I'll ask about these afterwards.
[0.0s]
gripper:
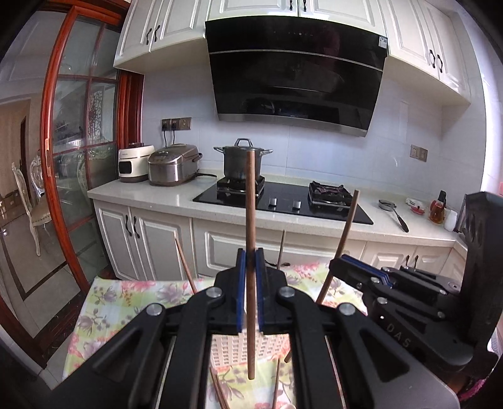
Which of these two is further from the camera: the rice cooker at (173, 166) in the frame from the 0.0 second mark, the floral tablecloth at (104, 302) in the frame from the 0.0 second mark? The farther one is the rice cooker.
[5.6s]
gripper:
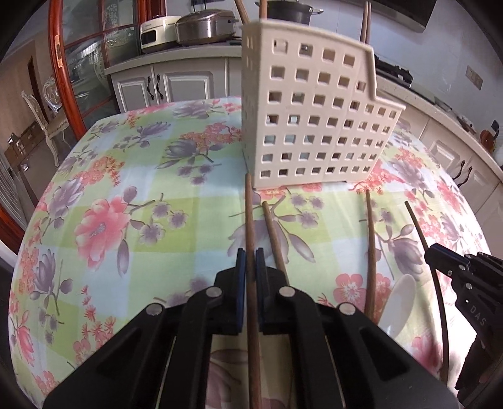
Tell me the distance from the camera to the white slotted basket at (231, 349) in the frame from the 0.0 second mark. The camera is 25.1 cm from the white slotted basket at (231, 349) in the frame from the 0.0 second mark.
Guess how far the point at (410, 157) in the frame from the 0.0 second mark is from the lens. Its depth is about 100.1 cm.
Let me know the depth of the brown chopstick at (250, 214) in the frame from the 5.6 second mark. Roughly 15.7 cm.
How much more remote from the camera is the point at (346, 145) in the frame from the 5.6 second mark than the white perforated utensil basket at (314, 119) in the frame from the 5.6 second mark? By about 2.1 cm.
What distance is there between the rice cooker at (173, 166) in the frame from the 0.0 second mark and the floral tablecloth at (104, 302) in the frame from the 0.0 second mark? About 78.7 cm.
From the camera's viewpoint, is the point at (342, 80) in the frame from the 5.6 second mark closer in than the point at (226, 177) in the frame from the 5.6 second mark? yes
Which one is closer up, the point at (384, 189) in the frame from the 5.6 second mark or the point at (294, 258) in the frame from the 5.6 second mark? The point at (294, 258) in the frame from the 5.6 second mark sits closer.
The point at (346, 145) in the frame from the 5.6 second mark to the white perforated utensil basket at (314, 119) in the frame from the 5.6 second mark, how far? Estimated: 4.4 cm.
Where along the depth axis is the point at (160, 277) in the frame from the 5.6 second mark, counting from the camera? 13.2 cm, roughly.
